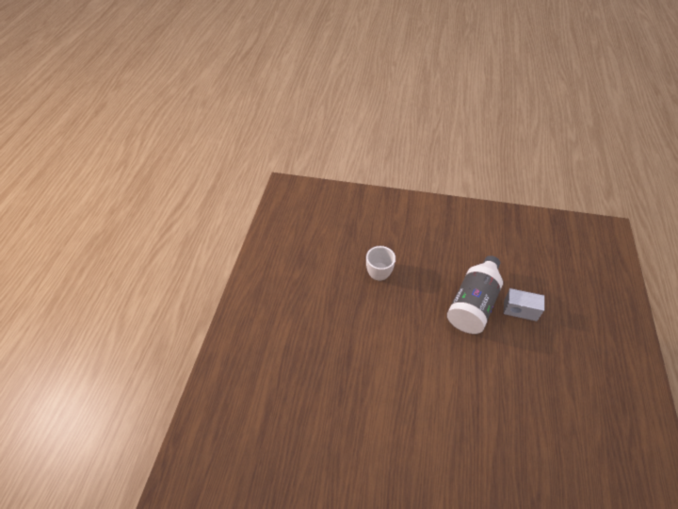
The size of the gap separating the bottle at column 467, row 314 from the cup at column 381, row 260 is 0.130 metres.
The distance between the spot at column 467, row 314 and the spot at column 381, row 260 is 0.213 metres.
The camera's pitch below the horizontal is 53°.
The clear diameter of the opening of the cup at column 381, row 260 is 0.051 metres.
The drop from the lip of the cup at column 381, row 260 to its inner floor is 0.044 metres.
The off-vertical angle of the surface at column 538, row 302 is 90°.
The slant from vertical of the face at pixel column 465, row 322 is 0°.
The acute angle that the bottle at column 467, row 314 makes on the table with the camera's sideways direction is 60°.
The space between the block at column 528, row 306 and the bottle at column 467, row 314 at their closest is 0.014 metres.
